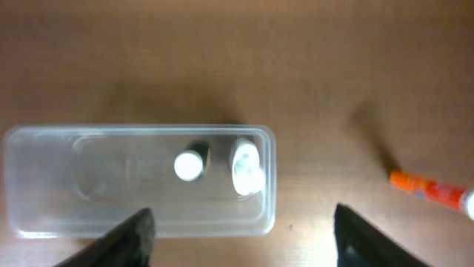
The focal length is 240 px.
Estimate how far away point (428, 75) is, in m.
0.40
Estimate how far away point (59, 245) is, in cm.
39.5
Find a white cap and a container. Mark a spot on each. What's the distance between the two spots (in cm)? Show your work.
White cap: at (188, 162), depth ≈ 27.7 cm
Container: at (87, 173), depth ≈ 39.1 cm
Offset across the image ≈ 19.1 cm
Depth offset = 39.1 − 27.7 = 11.4 cm
Straight-line distance = √(offset across the image² + depth offset²) = √(19.1² + 11.4²) = 22.2 cm
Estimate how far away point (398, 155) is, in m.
0.40
